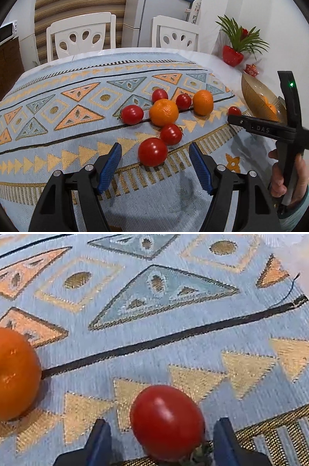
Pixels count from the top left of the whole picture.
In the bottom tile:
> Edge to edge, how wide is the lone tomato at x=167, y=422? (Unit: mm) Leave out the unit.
30
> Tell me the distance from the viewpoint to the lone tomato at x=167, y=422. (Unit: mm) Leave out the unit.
107
